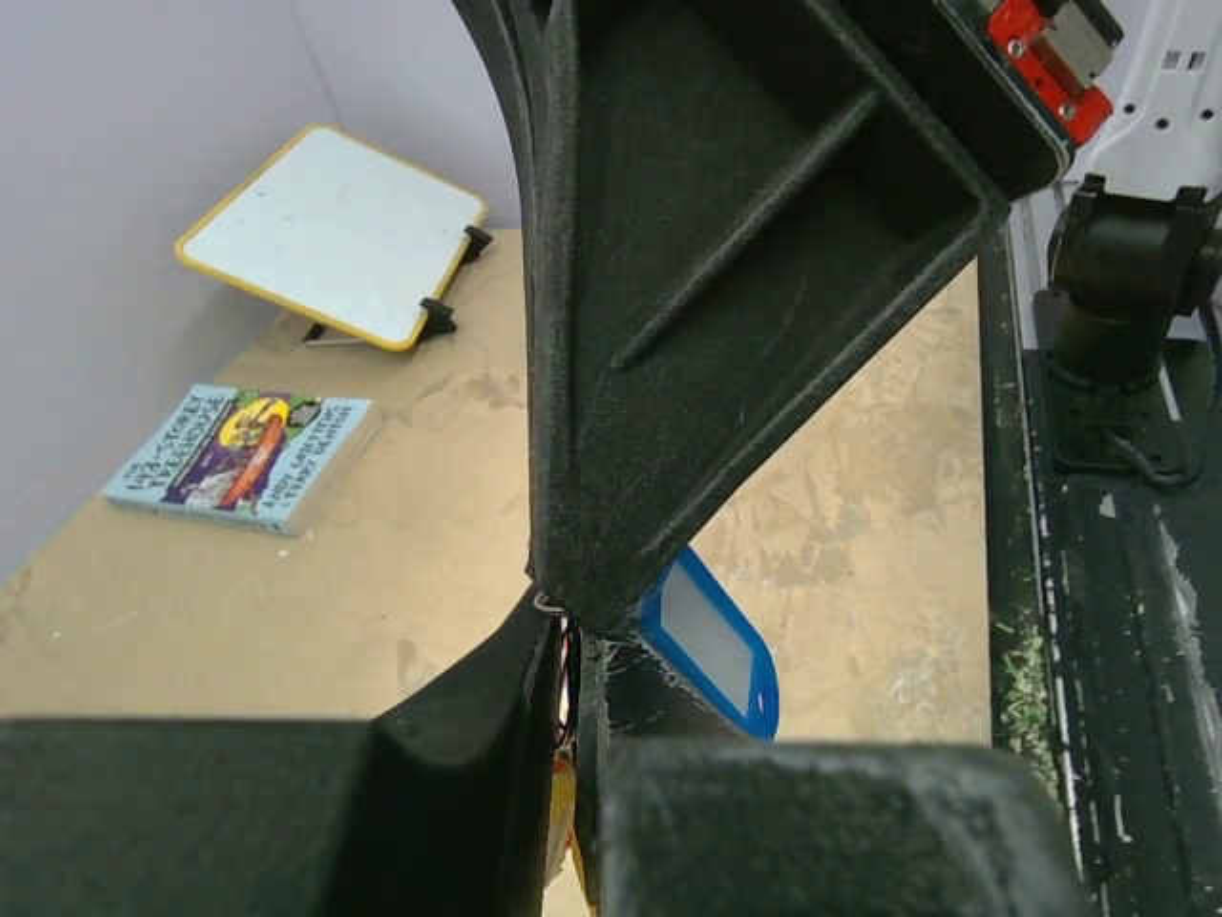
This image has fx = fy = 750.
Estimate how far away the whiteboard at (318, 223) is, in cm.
69.7
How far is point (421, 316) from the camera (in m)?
0.698
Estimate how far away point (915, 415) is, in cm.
53.6
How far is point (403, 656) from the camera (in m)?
0.461
